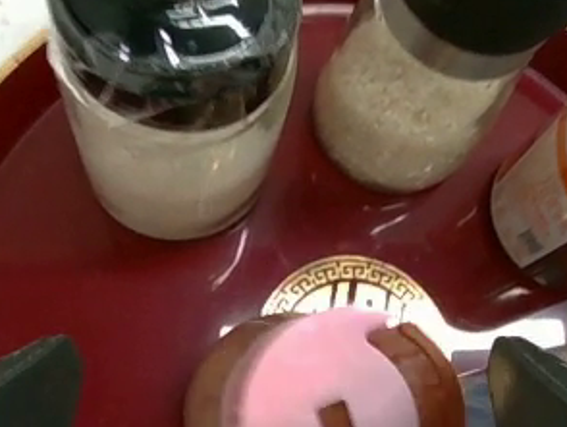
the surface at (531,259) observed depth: 10 inches.
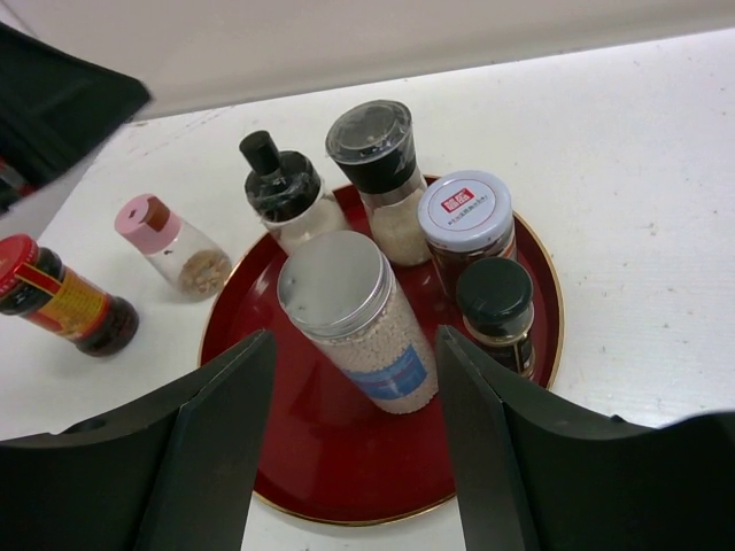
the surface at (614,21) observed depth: 19 inches.
